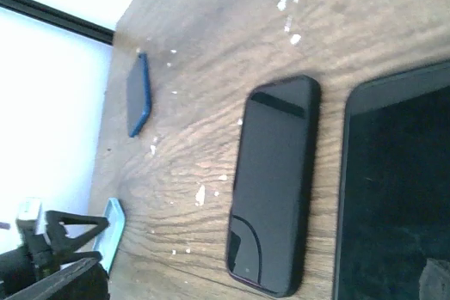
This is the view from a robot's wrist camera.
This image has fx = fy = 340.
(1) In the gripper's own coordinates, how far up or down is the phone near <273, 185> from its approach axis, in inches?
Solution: Move the gripper 1.8 inches down.
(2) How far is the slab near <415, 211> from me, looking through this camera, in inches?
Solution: Maybe 6.0 inches.
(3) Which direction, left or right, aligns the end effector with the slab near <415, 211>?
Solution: Easy: right.
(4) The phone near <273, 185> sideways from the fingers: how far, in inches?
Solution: 0.3 inches to the right or so.
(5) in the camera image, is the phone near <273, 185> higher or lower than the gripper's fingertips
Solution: The phone near <273, 185> is higher in the camera image.
